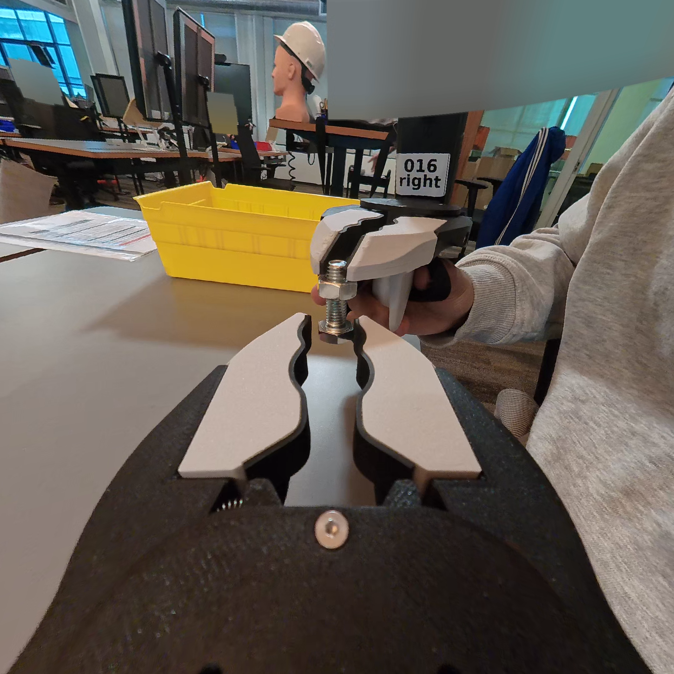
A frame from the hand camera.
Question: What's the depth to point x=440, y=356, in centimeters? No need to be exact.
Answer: about 156 cm

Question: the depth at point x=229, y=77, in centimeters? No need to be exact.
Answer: about 473 cm

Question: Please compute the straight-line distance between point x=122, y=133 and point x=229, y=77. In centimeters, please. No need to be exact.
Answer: about 294 cm

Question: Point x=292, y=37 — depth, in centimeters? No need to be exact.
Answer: about 135 cm

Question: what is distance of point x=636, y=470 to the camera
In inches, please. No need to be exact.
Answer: about 6 in

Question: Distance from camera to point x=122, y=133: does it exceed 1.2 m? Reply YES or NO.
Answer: YES

